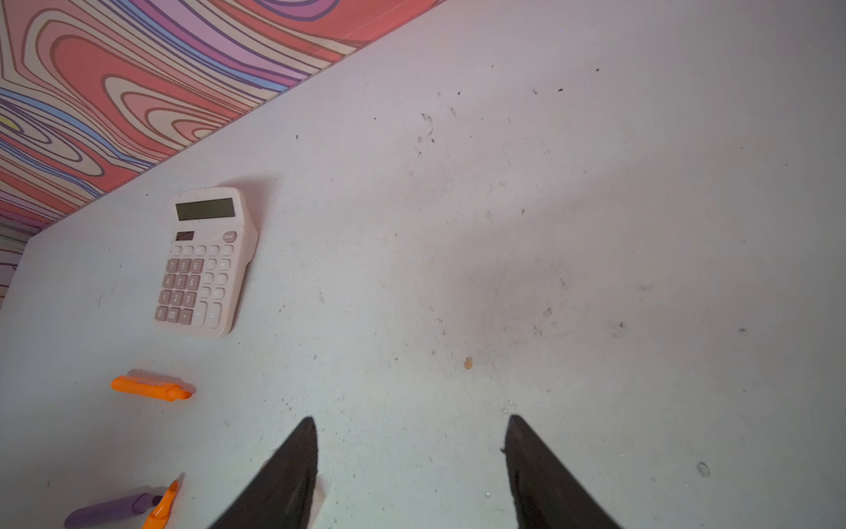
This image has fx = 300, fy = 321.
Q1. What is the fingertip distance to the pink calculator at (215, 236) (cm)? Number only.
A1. 31.5

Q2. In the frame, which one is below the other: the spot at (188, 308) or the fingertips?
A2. the fingertips

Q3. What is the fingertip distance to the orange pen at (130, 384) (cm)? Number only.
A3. 37.1

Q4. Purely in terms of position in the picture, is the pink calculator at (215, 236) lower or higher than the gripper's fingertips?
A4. higher

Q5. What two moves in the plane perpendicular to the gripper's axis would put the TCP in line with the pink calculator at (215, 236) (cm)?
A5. 20.2 to the left, then 3.2 down

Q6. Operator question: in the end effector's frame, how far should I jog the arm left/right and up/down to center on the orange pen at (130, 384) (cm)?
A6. 28.9 to the left, then 16.1 down

